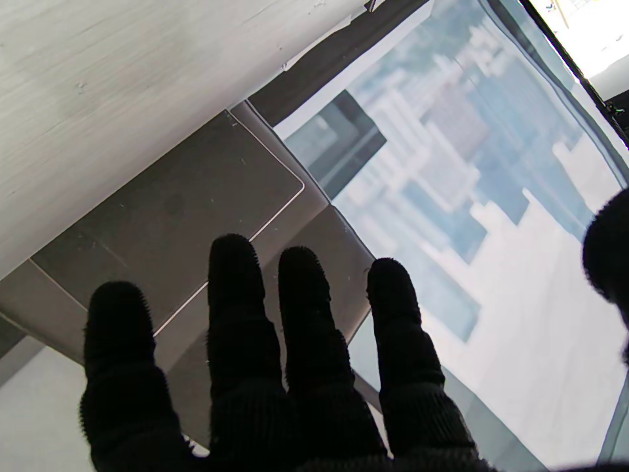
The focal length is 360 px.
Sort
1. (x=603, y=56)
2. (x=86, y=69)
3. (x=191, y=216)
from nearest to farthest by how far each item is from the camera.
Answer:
(x=86, y=69) → (x=191, y=216) → (x=603, y=56)

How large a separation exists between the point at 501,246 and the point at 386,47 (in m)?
0.477

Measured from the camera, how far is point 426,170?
2.297 ft

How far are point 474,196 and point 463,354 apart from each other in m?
0.319

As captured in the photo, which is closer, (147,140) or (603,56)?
(147,140)

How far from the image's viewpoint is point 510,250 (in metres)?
0.732

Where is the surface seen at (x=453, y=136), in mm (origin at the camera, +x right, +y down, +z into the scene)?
(295, -212, 739)

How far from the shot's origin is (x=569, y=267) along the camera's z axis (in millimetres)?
784

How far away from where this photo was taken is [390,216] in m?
0.651

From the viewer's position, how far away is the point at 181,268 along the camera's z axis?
1.639 ft

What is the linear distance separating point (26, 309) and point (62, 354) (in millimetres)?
66

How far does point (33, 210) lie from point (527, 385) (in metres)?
0.821

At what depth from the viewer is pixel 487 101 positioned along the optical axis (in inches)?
31.10

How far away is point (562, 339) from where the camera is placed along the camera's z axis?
2.411 feet

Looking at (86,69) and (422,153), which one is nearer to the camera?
(86,69)

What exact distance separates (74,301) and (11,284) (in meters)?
0.066

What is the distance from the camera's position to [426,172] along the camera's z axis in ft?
2.295

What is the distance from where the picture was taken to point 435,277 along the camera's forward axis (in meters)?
0.658

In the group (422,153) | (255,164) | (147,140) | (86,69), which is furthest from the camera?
(422,153)

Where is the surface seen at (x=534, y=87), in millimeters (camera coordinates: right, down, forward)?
(552, -373, 853)

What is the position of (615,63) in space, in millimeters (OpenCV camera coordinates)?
(3279, -1885, 3607)

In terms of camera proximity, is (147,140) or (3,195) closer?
(3,195)

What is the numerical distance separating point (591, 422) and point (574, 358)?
0.138 m
